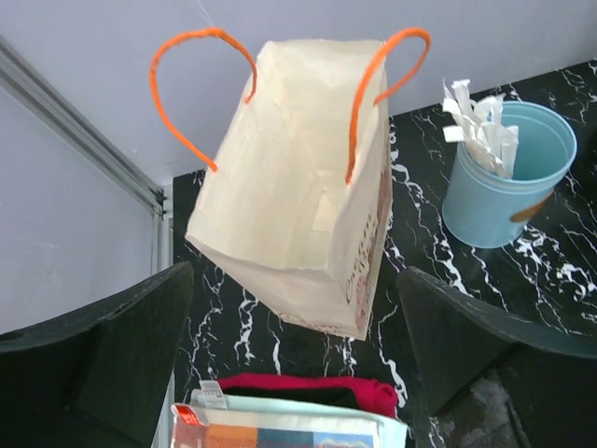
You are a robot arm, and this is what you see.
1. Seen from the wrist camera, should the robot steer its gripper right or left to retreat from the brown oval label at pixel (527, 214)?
left
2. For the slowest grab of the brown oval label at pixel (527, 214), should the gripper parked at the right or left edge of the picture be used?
left
